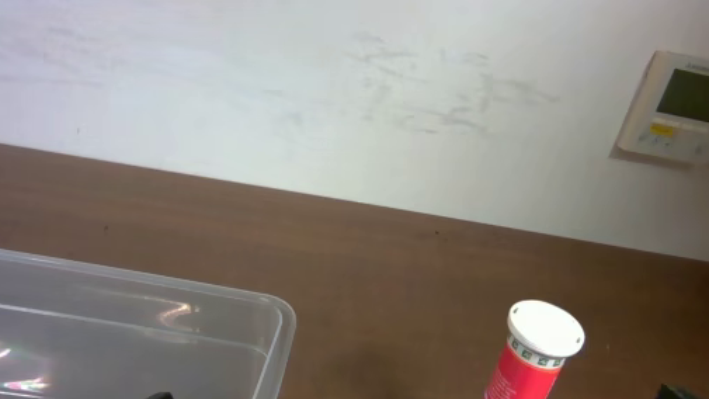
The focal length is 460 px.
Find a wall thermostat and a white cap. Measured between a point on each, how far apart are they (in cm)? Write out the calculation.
Wall thermostat: pixel (694, 89), depth ≈ 58.3 cm
White cap: pixel (545, 328), depth ≈ 19.6 cm
Gap in the image plane ≈ 40.0 cm
Depth gap = 58.3 - 19.6 = 38.7 cm
Distance = √(gap in the image plane² + depth gap²) = √(40.0² + 38.7²) = 55.7 cm
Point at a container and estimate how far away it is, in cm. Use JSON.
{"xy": [83, 336], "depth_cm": 25.3}
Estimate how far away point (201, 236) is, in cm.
47.1
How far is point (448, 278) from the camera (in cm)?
50.1
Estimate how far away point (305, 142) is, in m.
0.588
